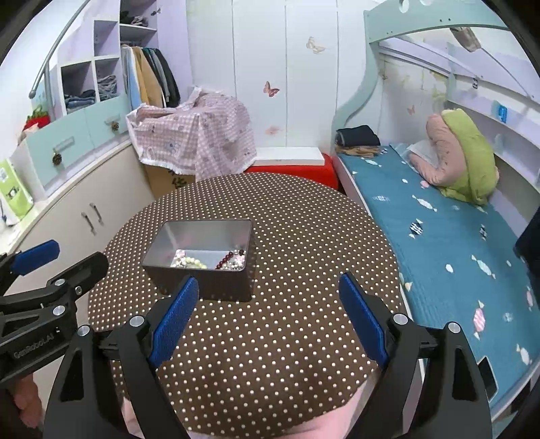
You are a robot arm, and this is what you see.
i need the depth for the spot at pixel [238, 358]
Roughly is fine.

21 cm

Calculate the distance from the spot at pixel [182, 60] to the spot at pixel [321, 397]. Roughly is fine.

195 cm

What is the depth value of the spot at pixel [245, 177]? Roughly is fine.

56 cm

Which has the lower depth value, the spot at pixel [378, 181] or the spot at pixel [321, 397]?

the spot at pixel [321, 397]

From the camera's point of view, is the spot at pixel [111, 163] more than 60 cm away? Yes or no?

yes

